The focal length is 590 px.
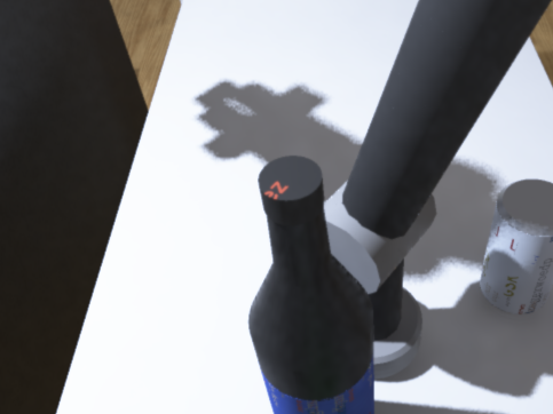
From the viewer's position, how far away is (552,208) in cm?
47.3

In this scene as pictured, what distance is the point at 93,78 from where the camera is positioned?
3.351ft

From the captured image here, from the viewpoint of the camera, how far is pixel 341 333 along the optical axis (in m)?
0.327

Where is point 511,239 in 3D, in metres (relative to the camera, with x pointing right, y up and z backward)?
(0.196, -0.027, -0.480)

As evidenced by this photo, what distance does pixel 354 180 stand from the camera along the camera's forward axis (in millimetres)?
383

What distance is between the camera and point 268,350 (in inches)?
13.33

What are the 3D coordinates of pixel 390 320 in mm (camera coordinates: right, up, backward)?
(97, -96, -494)

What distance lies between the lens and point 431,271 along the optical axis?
594 millimetres

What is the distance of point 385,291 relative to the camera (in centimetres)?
45.7

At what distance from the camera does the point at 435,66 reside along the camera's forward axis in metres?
0.273

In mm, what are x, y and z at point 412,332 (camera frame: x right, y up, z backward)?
(120, -110, -509)

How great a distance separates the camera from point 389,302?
472mm
